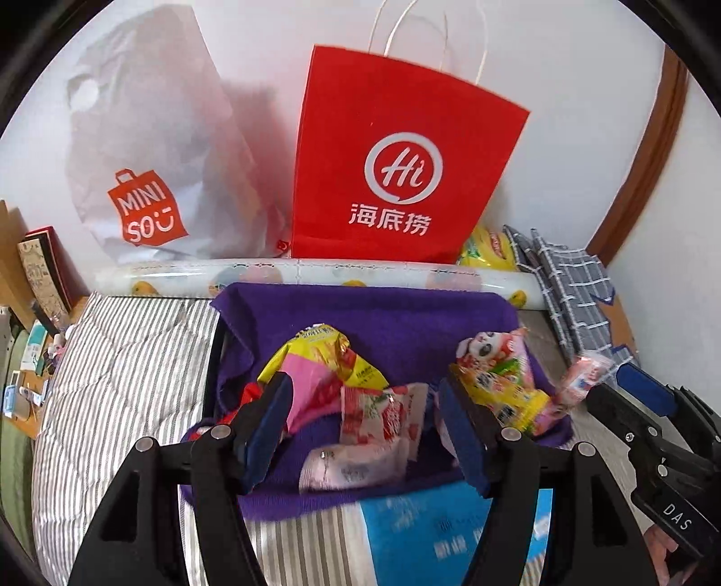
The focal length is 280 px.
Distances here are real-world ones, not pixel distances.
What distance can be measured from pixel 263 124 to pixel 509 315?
40.9 centimetres

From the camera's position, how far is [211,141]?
0.632ft

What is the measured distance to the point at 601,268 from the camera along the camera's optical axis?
43.3 cm

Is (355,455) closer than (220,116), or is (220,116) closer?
(355,455)

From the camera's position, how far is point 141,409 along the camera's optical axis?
0.598 feet

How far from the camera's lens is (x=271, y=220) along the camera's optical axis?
0.333 m

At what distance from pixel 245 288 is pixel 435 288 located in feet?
0.706

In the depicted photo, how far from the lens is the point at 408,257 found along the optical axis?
0.353 m

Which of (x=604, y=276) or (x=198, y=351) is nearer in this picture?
(x=198, y=351)

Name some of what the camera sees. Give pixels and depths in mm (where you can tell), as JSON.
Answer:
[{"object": "white crumpled plastic bag", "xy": [153, 149], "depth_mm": 163}, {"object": "purple cloth", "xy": [383, 325], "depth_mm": 307}, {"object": "red paper bag", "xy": [401, 158], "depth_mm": 258}, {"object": "striped bedding", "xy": [126, 383]}, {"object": "glossy printed roll", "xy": [316, 275], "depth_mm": 288}]

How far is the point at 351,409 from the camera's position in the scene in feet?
0.617

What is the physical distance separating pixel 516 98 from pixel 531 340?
371 mm

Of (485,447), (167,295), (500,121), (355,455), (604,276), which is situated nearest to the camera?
(485,447)

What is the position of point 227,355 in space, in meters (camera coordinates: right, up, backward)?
(-0.122, -0.043, -0.222)

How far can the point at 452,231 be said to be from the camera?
12.99 inches

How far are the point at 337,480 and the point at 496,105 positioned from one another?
35.7cm

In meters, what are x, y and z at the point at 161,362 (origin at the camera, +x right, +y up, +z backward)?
(-0.205, -0.056, -0.220)

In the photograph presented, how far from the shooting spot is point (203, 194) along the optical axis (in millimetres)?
220
